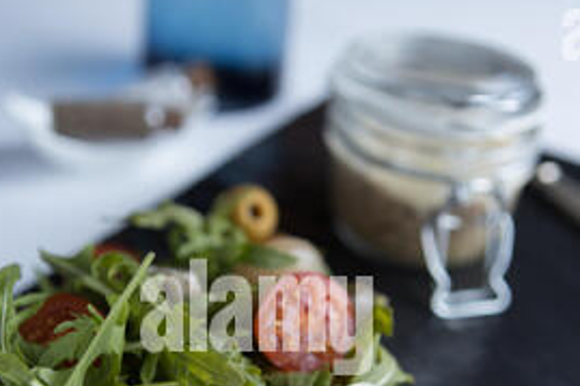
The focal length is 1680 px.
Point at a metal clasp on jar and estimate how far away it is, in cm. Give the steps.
Position in the image: (481, 240)
Edge pixels: (464, 318), (475, 180)
Size in the image = sqrt((475 - 464)**2 + (318 - 180)**2) = 138 px
Physical size ~ 4.9 cm
Distance from the camera = focal length * physical size / size in the image = 1680 * 4.9 / 138 = 59.7 cm
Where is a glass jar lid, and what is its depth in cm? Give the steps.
Position in the image: (438, 87)
Edge pixels: (333, 72), (542, 102)
Size in the image = sqrt((542 - 333)**2 + (102 - 72)**2) = 211 px
Physical size ~ 7.3 cm
Distance from the camera = focal length * physical size / size in the image = 1680 * 7.3 / 211 = 58.1 cm
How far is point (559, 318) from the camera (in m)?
0.59
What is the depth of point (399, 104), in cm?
57.9
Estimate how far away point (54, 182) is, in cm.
62.6
